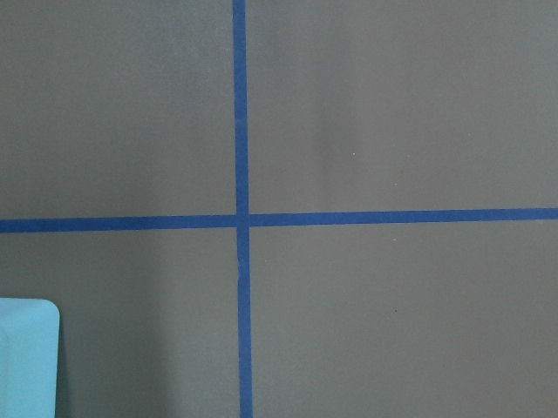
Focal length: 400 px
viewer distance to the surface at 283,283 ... 0.318m
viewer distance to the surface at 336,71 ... 0.320m
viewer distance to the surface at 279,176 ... 0.317m
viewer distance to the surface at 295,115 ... 0.318m
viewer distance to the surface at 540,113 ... 0.334m
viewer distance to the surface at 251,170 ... 0.315m
